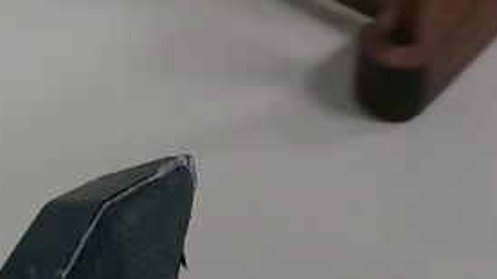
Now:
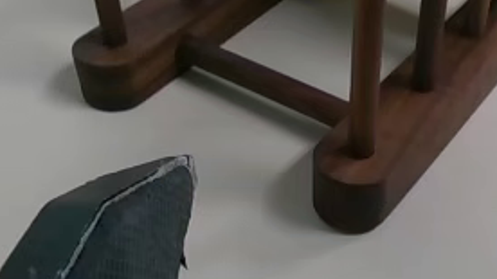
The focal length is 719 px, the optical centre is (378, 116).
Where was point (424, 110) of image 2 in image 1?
[471, 4]
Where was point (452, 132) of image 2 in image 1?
[495, 35]
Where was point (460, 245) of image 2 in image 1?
out of view
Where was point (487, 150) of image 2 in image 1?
out of view
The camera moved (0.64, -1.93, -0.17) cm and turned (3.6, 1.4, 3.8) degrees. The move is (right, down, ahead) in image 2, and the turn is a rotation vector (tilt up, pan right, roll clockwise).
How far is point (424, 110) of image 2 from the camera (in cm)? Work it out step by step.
Same point in image 1: (471, 4)
Lens distortion: small
Corrected for the turn = (471, 4) rotated by (-3.6, -1.4, -3.8) degrees = (446, 45)
Shift in y = 45 - 110 = -65 px
Pixels from centre = 45 - 116 = -71 px
Depth = (focal length × move down - pixels from centre × move ahead) / shift = (719 × (-1.93) - (-71) × (-0.17)) / (-65) = (-1387.67 - 12.07) / (-65) = -1399.74 / (-65) = 21.5 cm
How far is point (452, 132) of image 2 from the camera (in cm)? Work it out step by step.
Same point in image 1: (495, 35)
Lens distortion: small
Corrected for the turn = (495, 35) rotated by (-3.6, -1.4, -3.8) degrees = (472, 74)
Shift in y = 74 - 132 = -58 px
Pixels from centre = 74 - 116 = -42 px
Depth = (focal length × move down - pixels from centre × move ahead) / shift = (719 × (-1.93) - (-42) × (-0.17)) / (-58) = (-1387.67 - 7.14) / (-58) = -1394.81 / (-58) = 24.0 cm
